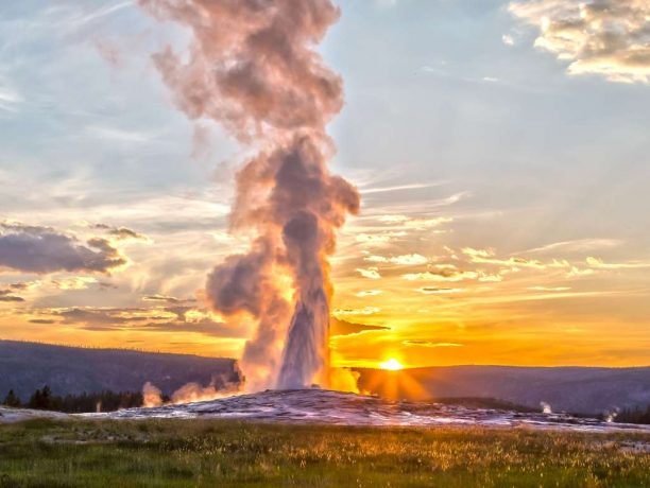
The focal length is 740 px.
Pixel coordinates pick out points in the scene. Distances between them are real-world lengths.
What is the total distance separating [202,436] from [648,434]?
115ft

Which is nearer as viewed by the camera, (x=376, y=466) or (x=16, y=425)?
(x=376, y=466)

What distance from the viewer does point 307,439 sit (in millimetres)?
36000

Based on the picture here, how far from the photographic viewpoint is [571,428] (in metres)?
63.5

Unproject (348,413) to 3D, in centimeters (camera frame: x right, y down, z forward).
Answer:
(235, 1669, 7269)

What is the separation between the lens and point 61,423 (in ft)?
162

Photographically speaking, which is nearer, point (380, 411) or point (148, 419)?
point (148, 419)

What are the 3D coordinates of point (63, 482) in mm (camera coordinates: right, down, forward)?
(-6803, 6196, 19172)

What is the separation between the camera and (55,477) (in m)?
20.0

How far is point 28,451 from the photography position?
94.9 ft

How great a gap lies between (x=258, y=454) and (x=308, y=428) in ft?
76.6

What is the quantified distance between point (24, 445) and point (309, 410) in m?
45.9

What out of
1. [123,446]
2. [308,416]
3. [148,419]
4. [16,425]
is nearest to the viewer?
[123,446]

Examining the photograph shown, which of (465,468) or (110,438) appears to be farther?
(110,438)

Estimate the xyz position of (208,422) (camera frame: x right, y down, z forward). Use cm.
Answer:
(-807, 1242, 5119)

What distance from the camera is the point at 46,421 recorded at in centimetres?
5059

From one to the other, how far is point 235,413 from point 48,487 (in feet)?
182

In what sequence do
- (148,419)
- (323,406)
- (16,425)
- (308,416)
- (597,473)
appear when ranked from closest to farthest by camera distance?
(597,473) → (16,425) → (148,419) → (308,416) → (323,406)

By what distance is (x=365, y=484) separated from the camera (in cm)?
1844

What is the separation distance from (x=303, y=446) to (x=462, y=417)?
151 feet

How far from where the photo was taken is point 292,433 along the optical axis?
41906mm

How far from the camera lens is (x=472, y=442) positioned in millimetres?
34438

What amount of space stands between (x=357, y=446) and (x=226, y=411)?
4628cm
